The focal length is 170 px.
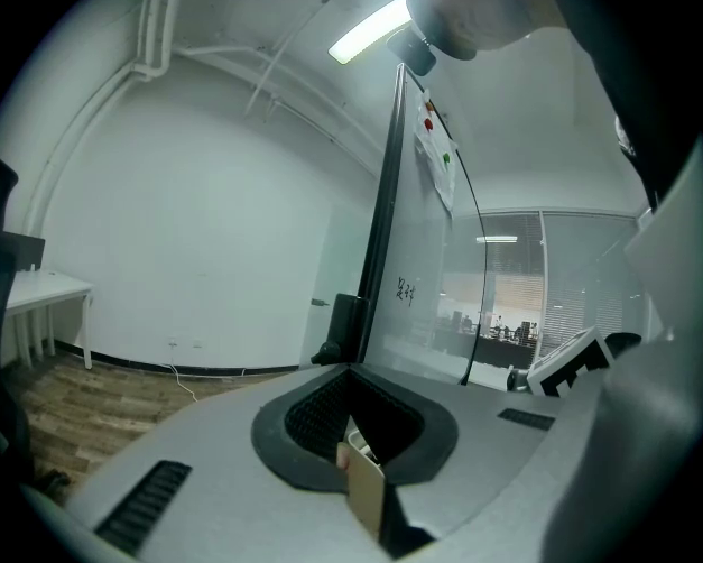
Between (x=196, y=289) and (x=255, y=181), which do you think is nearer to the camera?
(x=196, y=289)

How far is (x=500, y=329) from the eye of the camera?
1.285 metres

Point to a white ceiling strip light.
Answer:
(369, 28)

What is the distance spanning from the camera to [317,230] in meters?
2.124

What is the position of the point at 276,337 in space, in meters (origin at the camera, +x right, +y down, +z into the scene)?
(-0.890, 0.661, 1.852)

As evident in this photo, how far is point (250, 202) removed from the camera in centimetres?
155.8

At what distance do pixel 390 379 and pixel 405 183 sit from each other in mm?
220

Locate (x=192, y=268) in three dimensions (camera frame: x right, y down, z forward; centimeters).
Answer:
(-150.7, -12.3, 124.4)

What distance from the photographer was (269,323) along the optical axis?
5.900 ft

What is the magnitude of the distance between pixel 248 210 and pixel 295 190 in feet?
2.102

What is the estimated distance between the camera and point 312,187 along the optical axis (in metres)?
2.023

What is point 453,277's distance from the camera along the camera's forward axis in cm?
38.1

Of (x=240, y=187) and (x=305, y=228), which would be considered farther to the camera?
(x=305, y=228)

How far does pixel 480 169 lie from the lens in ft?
5.393

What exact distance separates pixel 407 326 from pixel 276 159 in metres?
2.322

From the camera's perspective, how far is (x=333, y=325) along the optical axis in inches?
5.65

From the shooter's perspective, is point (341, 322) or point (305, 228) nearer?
point (341, 322)

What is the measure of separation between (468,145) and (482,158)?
36.6cm
